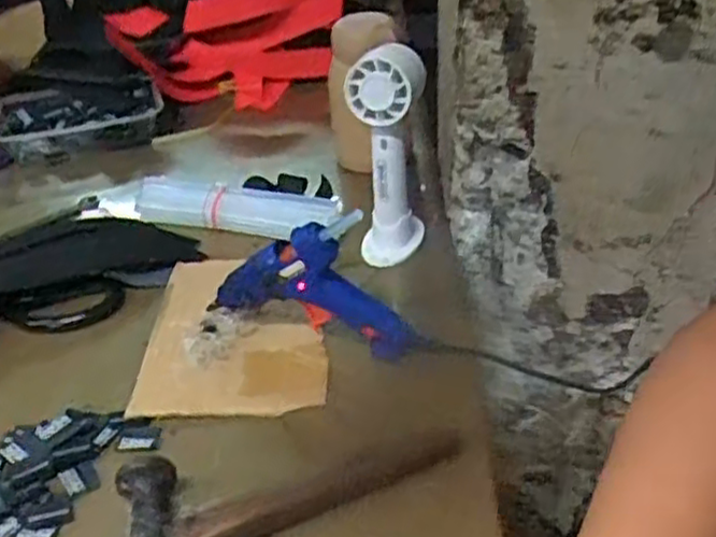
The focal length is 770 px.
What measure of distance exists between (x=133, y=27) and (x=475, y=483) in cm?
74.9

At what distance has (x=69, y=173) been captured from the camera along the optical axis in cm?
80.6

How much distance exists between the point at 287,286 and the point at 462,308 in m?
0.208

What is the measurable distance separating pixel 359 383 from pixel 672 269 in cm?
26.6

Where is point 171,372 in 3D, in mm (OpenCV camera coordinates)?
(-126, 71, 524)

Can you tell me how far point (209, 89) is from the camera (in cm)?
87.7

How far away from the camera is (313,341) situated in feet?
1.790

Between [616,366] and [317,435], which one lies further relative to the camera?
[616,366]

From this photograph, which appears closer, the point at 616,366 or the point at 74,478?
the point at 74,478

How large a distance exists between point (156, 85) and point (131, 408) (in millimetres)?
482

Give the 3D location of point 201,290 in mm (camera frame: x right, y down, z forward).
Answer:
(-120, 17, 593)

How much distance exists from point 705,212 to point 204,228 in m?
0.402

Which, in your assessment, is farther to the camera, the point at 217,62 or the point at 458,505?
the point at 217,62

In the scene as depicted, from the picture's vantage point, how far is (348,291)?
51.0cm

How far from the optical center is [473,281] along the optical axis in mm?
673

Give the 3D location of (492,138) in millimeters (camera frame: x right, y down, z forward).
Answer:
(96, -93, 548)

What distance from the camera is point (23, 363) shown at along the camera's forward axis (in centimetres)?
55.6

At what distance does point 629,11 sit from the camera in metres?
0.478

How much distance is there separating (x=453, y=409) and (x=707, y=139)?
25.7 centimetres

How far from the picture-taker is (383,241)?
627mm

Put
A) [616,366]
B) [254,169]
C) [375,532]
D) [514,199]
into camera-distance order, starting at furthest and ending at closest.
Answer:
[254,169] → [616,366] → [514,199] → [375,532]

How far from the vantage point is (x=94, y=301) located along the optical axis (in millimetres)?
595

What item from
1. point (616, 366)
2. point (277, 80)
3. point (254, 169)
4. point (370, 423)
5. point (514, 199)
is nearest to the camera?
point (370, 423)
